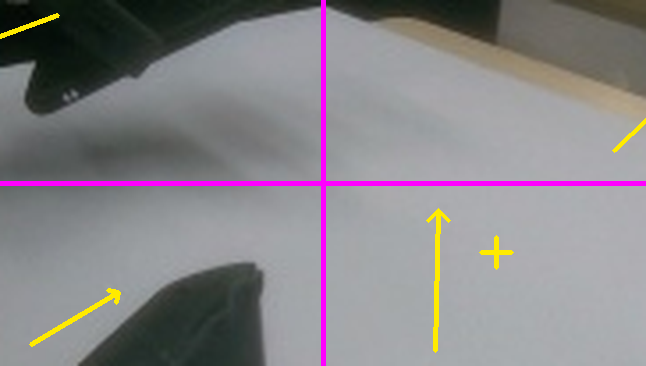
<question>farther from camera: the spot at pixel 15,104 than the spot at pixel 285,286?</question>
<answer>yes</answer>
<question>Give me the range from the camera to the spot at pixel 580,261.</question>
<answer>13.6 in</answer>
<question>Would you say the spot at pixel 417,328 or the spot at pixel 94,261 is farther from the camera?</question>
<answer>the spot at pixel 94,261</answer>
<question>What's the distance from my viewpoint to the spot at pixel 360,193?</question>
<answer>16.1 in</answer>
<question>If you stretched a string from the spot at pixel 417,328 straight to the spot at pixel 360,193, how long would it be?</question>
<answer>4.6 in</answer>
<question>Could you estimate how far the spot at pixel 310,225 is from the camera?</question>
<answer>15.0 in</answer>
